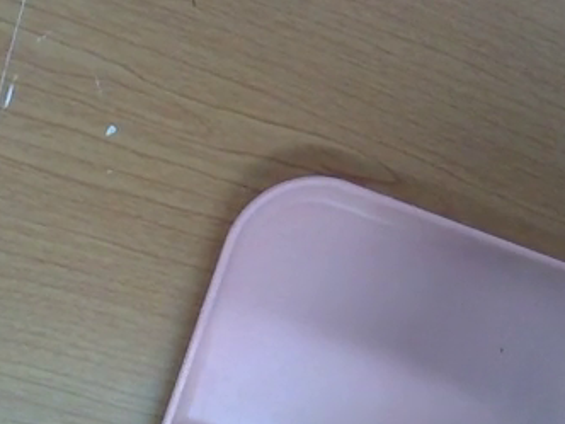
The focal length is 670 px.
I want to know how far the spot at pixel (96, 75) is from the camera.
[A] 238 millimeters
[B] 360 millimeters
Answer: A
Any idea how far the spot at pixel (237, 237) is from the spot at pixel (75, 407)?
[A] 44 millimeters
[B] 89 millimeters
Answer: B
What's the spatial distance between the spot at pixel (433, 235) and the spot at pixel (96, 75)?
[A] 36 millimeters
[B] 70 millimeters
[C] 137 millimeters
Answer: C
